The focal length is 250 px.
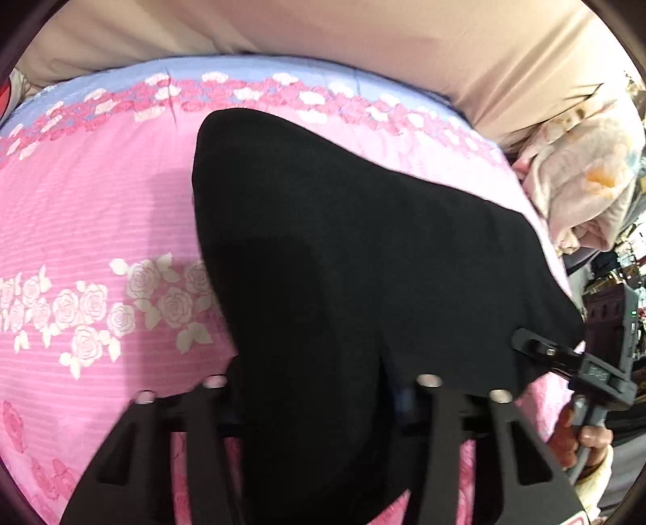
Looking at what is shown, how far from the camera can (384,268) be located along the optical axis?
13.3cm

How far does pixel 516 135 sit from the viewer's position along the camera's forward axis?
0.45 m

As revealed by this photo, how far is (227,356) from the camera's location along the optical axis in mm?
121

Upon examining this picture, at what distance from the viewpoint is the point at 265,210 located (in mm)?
106

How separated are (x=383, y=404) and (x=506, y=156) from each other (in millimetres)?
750

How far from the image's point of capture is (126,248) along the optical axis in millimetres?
121

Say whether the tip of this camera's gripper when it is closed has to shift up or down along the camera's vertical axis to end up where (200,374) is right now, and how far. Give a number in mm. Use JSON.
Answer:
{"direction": "down", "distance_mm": 20}

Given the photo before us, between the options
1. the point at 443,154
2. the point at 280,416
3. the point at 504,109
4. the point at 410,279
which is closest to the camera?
the point at 280,416

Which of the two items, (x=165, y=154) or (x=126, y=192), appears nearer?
(x=126, y=192)

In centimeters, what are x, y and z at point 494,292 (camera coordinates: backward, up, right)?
(-16.3, -1.7, 13.4)

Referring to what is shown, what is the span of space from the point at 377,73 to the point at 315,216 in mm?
433

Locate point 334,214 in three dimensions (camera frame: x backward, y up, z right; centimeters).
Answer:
(-12.3, 2.8, 0.5)

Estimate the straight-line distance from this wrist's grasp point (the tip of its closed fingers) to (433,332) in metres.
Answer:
0.06

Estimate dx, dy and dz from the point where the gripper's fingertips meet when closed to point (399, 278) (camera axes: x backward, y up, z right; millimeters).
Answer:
(-4, 30, 42)

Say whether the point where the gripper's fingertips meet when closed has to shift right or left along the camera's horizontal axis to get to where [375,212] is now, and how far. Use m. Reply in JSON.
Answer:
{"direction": "right", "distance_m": 0.030}

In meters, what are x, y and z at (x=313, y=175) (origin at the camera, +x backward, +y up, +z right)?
(-0.126, 0.051, -0.006)

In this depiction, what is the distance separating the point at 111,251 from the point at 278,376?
5.26 inches

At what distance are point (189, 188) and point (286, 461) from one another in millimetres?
175

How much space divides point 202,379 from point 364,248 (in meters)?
0.11

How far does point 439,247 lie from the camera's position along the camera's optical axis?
15.4cm

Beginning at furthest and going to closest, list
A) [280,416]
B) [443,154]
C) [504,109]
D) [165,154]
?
1. [504,109]
2. [443,154]
3. [165,154]
4. [280,416]

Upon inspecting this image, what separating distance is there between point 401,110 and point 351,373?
1.381 ft

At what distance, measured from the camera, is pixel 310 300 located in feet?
0.32

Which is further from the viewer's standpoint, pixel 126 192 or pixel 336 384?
pixel 126 192

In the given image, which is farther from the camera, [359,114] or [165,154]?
[359,114]

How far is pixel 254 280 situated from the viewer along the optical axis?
0.10m

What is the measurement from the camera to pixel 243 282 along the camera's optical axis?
9.7cm
